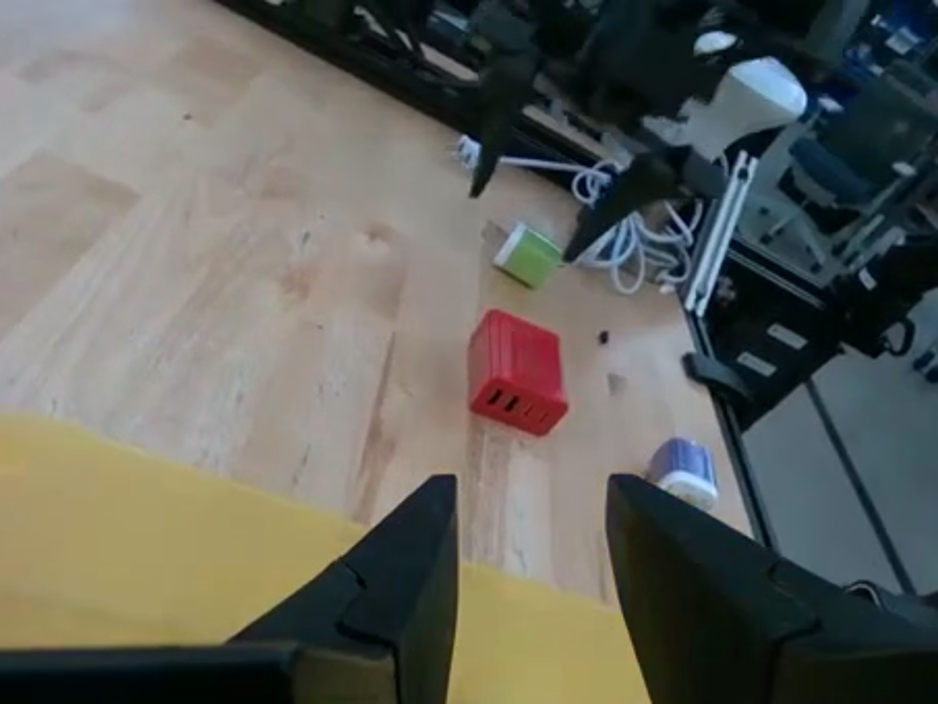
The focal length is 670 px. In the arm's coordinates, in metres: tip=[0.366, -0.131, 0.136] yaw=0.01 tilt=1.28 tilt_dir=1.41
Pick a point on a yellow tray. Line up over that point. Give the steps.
Yellow tray: pixel (36, 539)
Spot straight below the gripper: below the image
Offset right in the image: about -0.078 m
Offset up in the image: about 0.035 m
Image right, in the arm's axes = (cos(yaw), sin(yaw)) = (cos(0.01), sin(0.01)) = (1.000, 0.010)
Image up, in the arm's axes = (-sin(yaw), cos(yaw)) = (-0.010, 1.000)
Move = offset right * image right + offset up * image up = -0.078 * (1.000, 0.010) + 0.035 * (-0.010, 1.000) = (-0.078, 0.034) m
Target = tip + move = (0.366, -0.131) + (-0.078, 0.034) = (0.288, -0.097) m
Distance to move = sqrt((-0.078)^2 + 0.034^2) = 0.085 m
Lined up already (within 0.02 m)? 0.085 >= 0.02, so no
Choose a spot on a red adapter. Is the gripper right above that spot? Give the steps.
Red adapter: pixel (514, 369)
Spot straight below the gripper: below the image
Offset right in the image: about 0.071 m
Offset up in the image: about 0.190 m
Image right, in the arm's axes = (cos(yaw), sin(yaw)) = (cos(0.01), sin(0.01)) = (1.000, 0.010)
Image up, in the arm's axes = (-sin(yaw), cos(yaw)) = (-0.010, 1.000)
Move = offset right * image right + offset up * image up = 0.071 * (1.000, 0.010) + 0.190 * (-0.010, 1.000) = (0.069, 0.191) m
Target = tip + move = (0.366, -0.131) + (0.069, 0.191) = (0.435, 0.060) m
Distance to move = sqrt(0.069^2 + 0.191^2) = 0.203 m
Lined up (within 0.02 m)? 0.203 >= 0.02, so no
